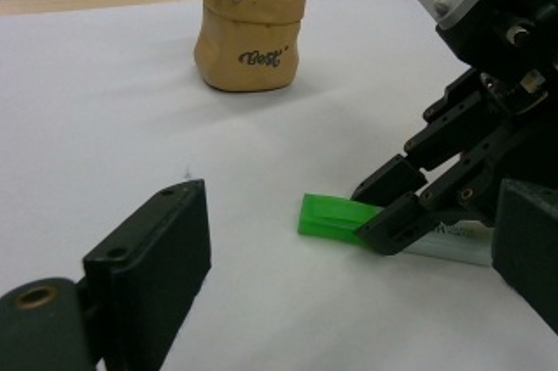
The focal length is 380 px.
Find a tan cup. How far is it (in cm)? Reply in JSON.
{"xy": [245, 53], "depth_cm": 27.8}
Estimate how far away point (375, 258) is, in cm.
20.6
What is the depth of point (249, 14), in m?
0.261
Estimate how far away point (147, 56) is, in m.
0.322
